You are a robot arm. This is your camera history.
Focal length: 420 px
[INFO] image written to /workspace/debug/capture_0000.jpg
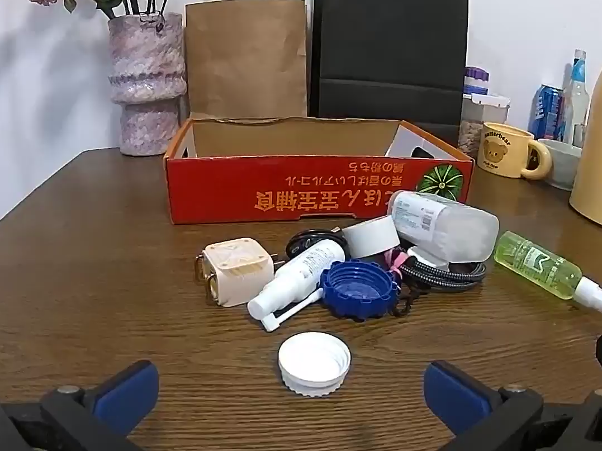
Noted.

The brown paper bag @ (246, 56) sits 63.4 centimeters from the camera.
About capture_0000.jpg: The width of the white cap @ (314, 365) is 4.1 centimeters.
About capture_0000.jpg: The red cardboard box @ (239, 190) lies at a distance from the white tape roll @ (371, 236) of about 14.4 centimeters.
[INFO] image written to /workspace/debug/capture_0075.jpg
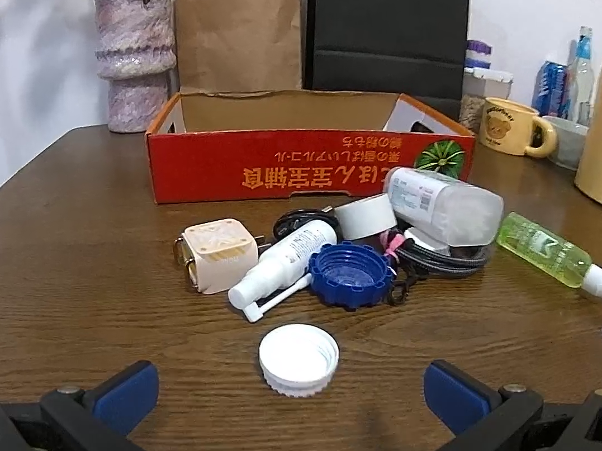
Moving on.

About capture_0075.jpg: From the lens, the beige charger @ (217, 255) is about 26.1 centimeters away.
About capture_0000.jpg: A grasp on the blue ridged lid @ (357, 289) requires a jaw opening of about 5.5 centimeters.
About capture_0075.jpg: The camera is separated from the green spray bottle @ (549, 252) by 29.1 centimeters.
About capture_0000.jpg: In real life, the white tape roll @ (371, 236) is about 4.3 centimeters long.
